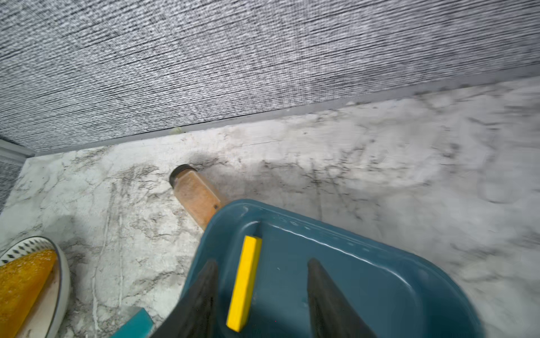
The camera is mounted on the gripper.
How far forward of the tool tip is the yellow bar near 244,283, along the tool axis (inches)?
2.9 inches
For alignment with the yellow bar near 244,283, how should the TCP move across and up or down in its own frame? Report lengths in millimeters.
left 22 millimeters, down 122 millimeters
